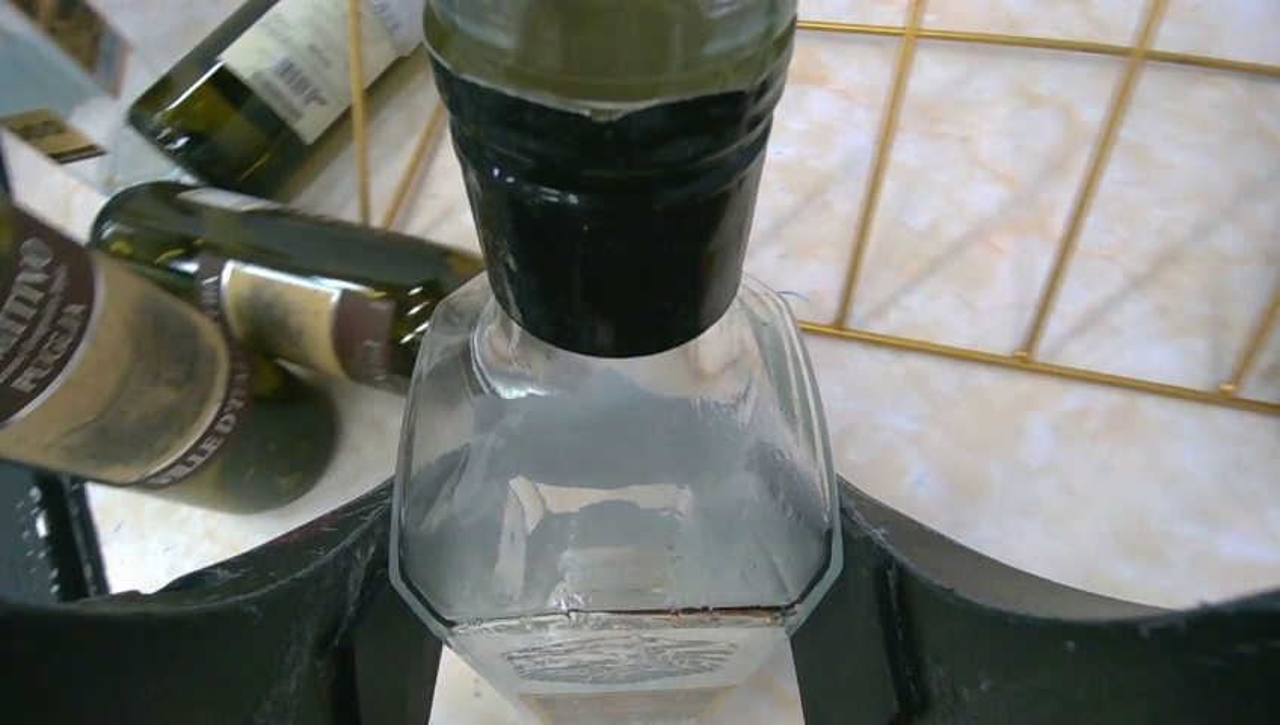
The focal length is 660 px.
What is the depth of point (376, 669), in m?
0.089
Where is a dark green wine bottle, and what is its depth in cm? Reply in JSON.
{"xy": [251, 98], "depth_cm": 34.0}
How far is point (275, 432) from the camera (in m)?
0.282
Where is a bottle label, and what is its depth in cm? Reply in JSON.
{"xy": [121, 384], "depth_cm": 20.7}
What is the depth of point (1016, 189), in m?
0.343
